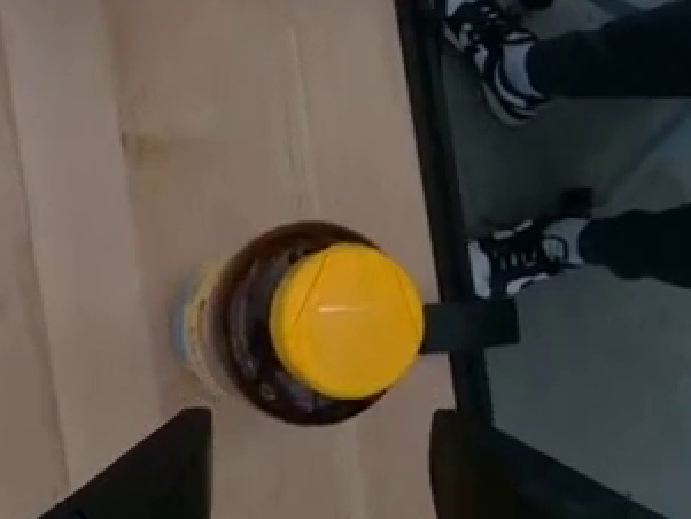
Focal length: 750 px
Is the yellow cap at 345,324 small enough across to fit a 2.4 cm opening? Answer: no
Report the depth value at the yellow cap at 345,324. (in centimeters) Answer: 22.8 cm
